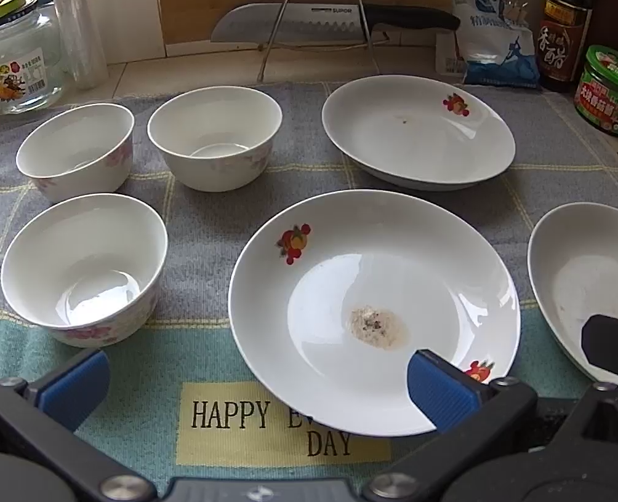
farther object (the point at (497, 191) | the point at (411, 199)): point at (497, 191)
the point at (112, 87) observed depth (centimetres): 50.9
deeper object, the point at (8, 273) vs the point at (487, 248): point at (487, 248)
